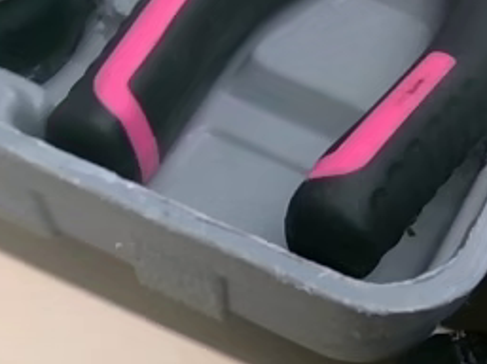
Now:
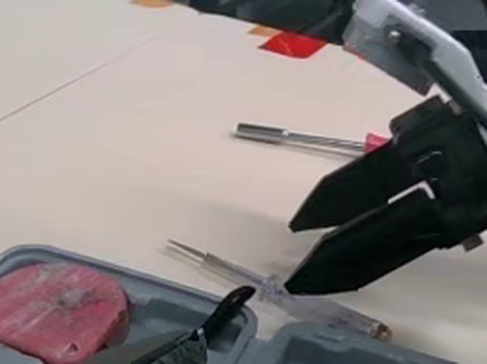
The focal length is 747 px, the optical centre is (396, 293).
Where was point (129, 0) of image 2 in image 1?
out of view
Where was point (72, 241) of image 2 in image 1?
out of view
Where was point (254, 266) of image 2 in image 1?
out of view
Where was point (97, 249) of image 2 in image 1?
out of view
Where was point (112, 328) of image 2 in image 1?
out of view
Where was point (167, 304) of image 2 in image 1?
out of view
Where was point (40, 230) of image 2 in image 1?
out of view
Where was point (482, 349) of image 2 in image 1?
out of view
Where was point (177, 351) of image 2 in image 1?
on the gripper
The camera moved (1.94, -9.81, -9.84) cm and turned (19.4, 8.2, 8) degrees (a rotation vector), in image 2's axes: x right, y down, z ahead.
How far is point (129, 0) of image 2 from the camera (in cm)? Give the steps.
Same point in image 1: out of view, so can't triangulate
Depth ≈ 68.2 cm
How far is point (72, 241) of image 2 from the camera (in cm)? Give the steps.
Same point in image 1: out of view, so can't triangulate
Depth ≈ 35.9 cm
